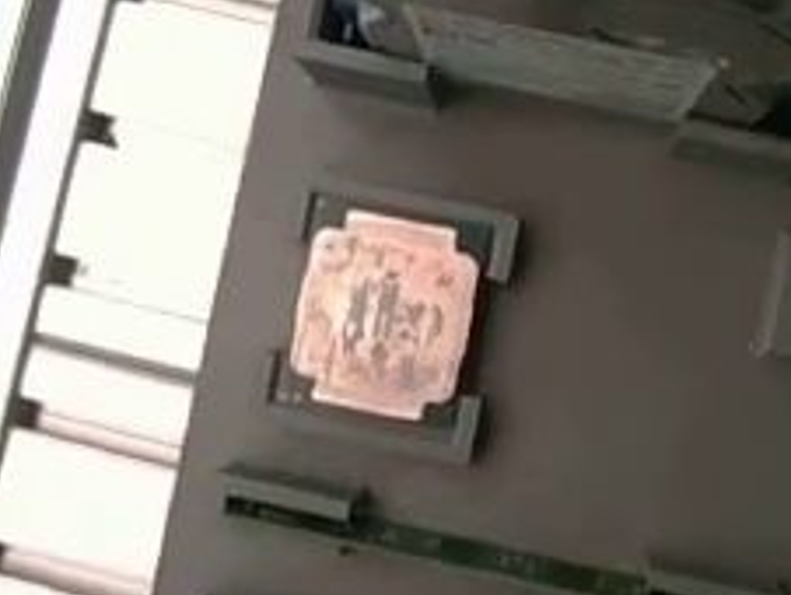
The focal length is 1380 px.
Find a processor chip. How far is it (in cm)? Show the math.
Position in the image: (383, 309)
Edges: (366, 410), (402, 218)
Size in pixels = sqrt((402 - 366)^2 + (410 - 218)^2) = 195 px
Physical size ≈ 4.9 cm
Distance from the camera = focal length * physical size / size in pixels = 1380 * 4.9 / 195 = 34.7 cm
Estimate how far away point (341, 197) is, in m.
0.350
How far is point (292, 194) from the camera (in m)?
0.361
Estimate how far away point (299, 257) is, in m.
0.360
